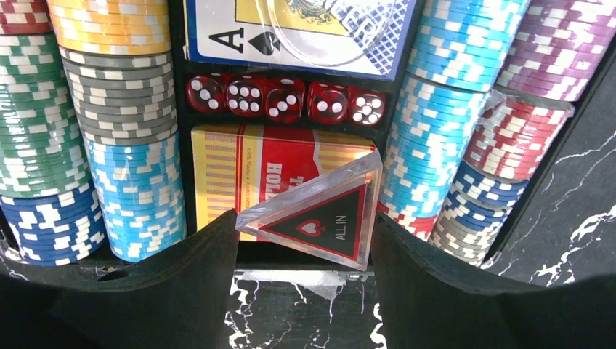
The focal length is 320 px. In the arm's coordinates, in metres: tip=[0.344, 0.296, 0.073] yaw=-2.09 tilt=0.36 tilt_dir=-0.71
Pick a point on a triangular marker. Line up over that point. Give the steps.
Triangular marker: at (315, 218)
Going straight down, the gripper lands at: (291, 215)
Offset right in the image ≈ 0.010 m
Offset up in the image ≈ 0.005 m
Image right, in the arm's axes = (cos(yaw), sin(yaw)) = (cos(-2.09), sin(-2.09)) = (-0.496, -0.868)
Image up, in the arm's axes = (-sin(yaw), cos(yaw)) = (0.868, -0.496)
Move = offset right × image right + offset up × image up = 0.010 × (-0.496, -0.868) + 0.005 × (0.868, -0.496) = (-0.001, -0.011) m
New position = tip + move = (0.344, 0.296) + (-0.001, -0.011) = (0.343, 0.285) m
Distance to move = √((-0.001)² + (-0.011)²) = 0.011 m
Already lined up (within 0.02 m)? 0.011 < 0.02, so yes
